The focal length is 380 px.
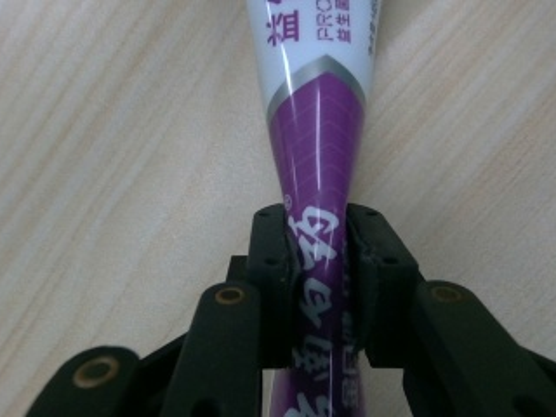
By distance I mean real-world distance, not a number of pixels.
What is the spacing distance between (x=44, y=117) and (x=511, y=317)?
16.3 centimetres

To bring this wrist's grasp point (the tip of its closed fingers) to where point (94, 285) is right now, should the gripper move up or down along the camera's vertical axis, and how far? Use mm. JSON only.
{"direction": "down", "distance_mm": 19}

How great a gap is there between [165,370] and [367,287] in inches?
1.58

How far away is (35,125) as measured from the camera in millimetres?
129

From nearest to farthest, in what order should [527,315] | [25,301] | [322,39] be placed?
[322,39], [527,315], [25,301]

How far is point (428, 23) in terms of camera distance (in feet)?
0.365

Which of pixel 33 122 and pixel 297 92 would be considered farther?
pixel 33 122

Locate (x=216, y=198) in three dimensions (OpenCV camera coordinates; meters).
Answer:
(-0.020, -0.003, 0.122)

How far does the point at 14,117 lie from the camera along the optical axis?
0.427ft

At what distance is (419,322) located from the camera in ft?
0.215

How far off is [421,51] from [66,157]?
0.119 metres

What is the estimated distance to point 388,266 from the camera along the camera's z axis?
0.226 ft

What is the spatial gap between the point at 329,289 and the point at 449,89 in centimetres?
7.3

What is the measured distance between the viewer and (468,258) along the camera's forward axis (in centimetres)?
11.2

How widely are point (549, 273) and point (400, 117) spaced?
0.064m

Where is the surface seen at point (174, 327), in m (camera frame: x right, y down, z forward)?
(-0.034, 0.039, 0.124)

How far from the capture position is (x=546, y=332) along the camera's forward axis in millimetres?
109

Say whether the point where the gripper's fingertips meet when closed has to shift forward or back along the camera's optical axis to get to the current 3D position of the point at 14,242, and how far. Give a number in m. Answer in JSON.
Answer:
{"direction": "forward", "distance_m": 0.018}

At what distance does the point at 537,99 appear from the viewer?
10.8cm

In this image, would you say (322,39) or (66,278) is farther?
(66,278)

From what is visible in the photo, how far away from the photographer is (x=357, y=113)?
84 millimetres

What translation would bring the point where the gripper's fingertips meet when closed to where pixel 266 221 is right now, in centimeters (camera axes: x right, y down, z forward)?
(-1.4, -0.4, -2.3)

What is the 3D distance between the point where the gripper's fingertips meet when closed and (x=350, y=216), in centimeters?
2.4

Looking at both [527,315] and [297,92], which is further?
[527,315]

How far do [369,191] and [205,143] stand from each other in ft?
0.177

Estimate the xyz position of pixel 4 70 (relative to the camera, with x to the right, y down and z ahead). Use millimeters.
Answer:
(-94, -48, 130)

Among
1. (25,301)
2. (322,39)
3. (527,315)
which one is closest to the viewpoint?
(322,39)
